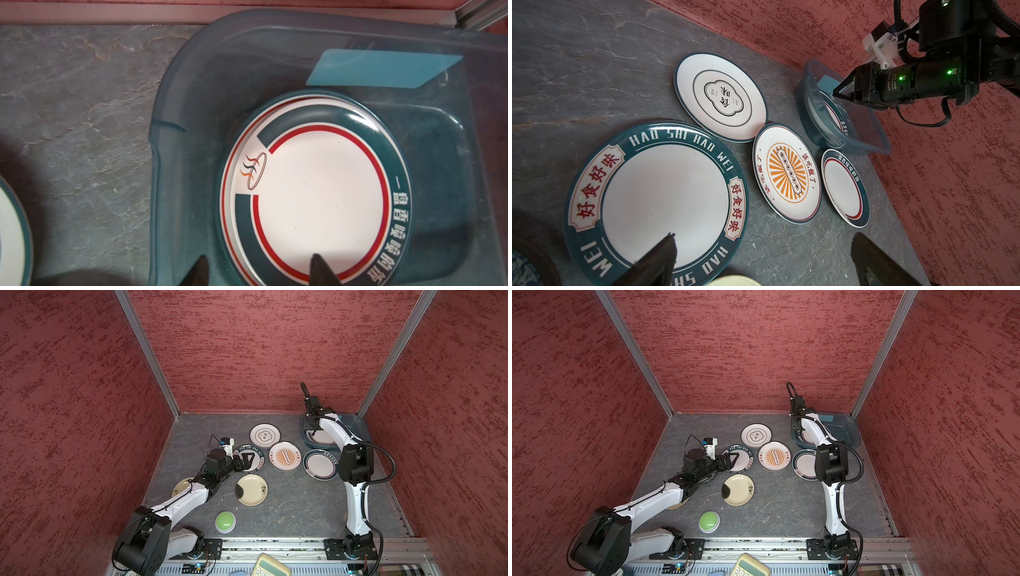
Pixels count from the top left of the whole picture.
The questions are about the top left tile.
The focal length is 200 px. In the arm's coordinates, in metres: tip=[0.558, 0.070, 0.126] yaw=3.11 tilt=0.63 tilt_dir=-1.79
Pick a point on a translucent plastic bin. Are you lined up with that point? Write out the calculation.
Translucent plastic bin: at (184, 73)
Spot straight below the gripper: (241, 231)
Offset right in the image ~ -0.040 m
Offset up in the image ~ 0.100 m
Image right, in the arm's axes = (cos(yaw), sin(yaw)) = (cos(3.11), sin(3.11)) = (-1.000, 0.032)
Image up, in the arm's axes = (-sin(yaw), cos(yaw)) = (-0.032, -1.000)
Move = offset right * image right + offset up * image up = -0.040 * (-1.000, 0.032) + 0.100 * (-0.032, -1.000) = (0.037, -0.101) m
Target = tip + move = (0.558, 0.070) + (0.037, -0.101) = (0.595, -0.031) m
Distance to move = sqrt(0.037**2 + (-0.101)**2) = 0.108 m
Lined up (within 0.02 m)? 0.108 >= 0.02, so no
